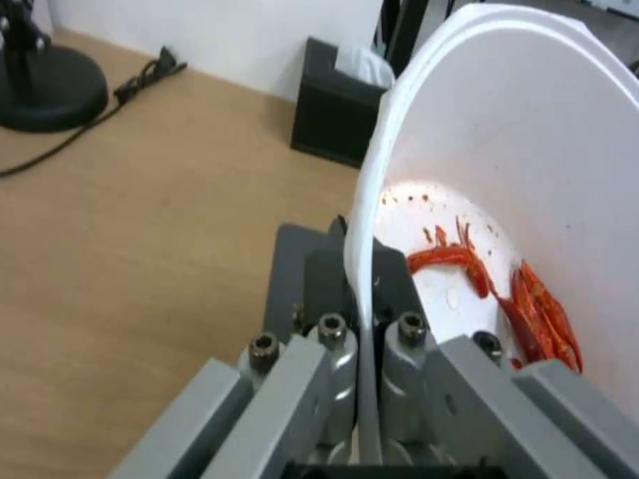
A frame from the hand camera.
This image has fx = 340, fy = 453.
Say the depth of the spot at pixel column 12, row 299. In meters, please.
approximately 0.310 meters

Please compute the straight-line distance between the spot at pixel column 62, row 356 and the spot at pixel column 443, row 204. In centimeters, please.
approximately 32.8 centimeters

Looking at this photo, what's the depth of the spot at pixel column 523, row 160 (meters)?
approximately 0.212 meters

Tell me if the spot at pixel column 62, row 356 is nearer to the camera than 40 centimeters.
yes

